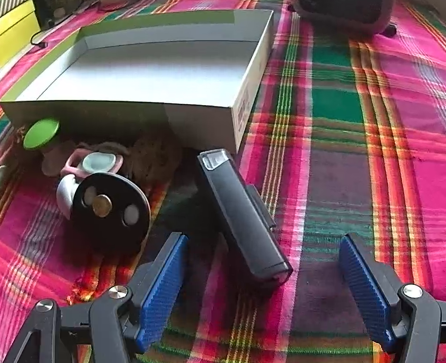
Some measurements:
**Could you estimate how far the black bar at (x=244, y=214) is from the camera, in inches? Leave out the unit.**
4.2

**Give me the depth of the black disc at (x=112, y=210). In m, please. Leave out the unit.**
0.127

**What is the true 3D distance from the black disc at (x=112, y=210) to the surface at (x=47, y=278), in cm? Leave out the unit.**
6.4

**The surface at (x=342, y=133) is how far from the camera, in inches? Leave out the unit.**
6.3

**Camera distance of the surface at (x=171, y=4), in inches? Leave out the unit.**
14.2

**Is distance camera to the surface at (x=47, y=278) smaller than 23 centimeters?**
Yes.

